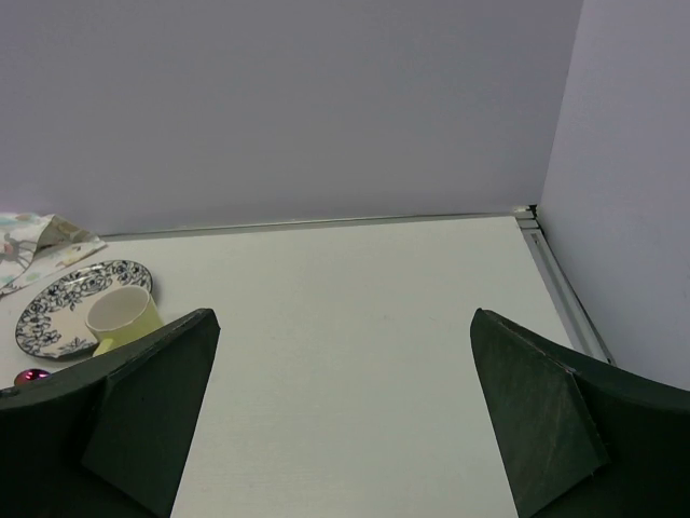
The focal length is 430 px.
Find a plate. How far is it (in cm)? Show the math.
Pixel: (51, 329)
Edges: (32, 355), (127, 260)
Size in the image = √((127 − 32)² + (355 − 260)²) = 134 px
Real size ≈ 21.2 cm
Distance from the camera = focal length × real size / size in the image = 430 × 21.2 / 134 = 68.0 cm
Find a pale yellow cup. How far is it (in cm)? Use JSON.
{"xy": [123, 315], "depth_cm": 57.3}
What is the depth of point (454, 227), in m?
0.777
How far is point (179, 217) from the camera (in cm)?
88.4
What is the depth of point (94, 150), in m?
0.785
